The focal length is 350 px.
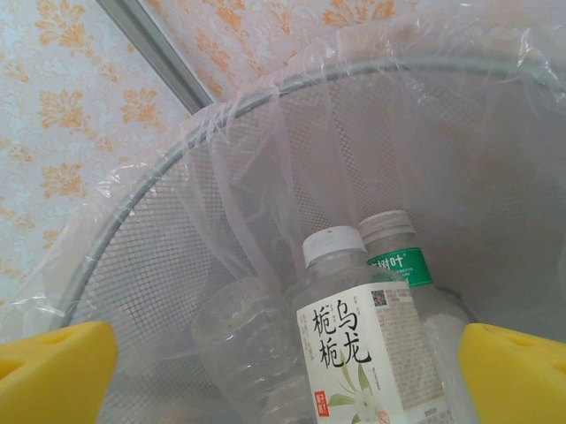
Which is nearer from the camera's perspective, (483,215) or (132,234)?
(132,234)

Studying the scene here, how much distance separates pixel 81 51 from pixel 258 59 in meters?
0.25

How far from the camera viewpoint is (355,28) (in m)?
0.16

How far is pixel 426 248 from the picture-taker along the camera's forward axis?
274mm

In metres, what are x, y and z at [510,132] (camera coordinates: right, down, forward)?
(0.096, -0.033, 0.147)

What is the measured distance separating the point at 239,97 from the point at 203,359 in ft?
0.52

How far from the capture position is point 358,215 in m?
0.27

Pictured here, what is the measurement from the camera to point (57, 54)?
15.37 inches

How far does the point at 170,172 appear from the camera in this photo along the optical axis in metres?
0.19

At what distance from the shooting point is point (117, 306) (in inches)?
7.07

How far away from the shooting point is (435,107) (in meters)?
0.16

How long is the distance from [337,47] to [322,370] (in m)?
0.17

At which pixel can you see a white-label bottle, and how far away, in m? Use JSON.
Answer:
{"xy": [363, 349], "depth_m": 0.178}

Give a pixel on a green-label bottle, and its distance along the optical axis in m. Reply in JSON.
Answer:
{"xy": [400, 263], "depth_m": 0.235}

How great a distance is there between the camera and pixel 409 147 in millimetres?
199

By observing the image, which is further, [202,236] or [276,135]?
[202,236]

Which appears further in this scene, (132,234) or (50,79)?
(50,79)

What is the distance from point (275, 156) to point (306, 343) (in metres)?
0.11

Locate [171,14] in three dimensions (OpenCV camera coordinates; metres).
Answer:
(-0.120, -0.203, 0.357)
